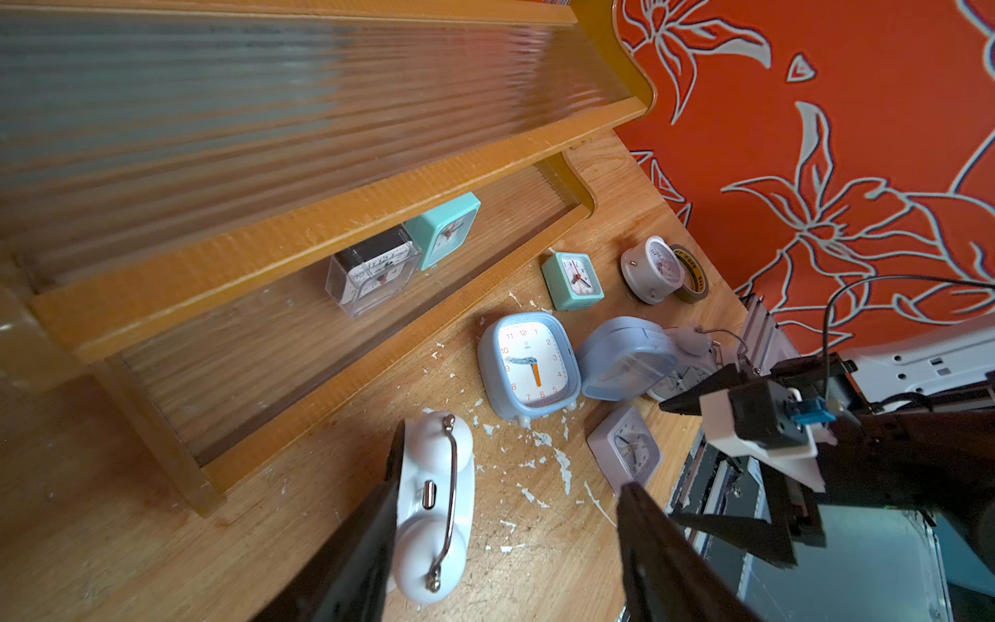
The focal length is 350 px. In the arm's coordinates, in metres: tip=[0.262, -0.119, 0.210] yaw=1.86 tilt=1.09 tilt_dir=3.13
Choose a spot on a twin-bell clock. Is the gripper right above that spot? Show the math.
Twin-bell clock: pixel (437, 506)
Going straight down, the gripper lands at: (366, 514)
Offset right in the image ≈ 0.020 m
Offset up in the image ≈ 0.001 m
Image right, in the arm's axes = (cos(yaw), sin(yaw)) = (cos(1.86), sin(1.86)) = (-0.285, 0.958)
Image up, in the arm's axes = (-sin(yaw), cos(yaw)) = (-0.958, -0.285)
Move = offset right * image right + offset up * image up = 0.020 * (-0.285, 0.958) + 0.001 * (-0.958, -0.285) = (-0.007, 0.019) m
Target = tip + move = (0.262, -0.119) + (-0.007, 0.019) = (0.255, -0.100) m
Length of the move = sqrt((-0.007)^2 + 0.019^2) = 0.02025 m
Lined up (within 0.02 m)? 0.02025 >= 0.02, so no
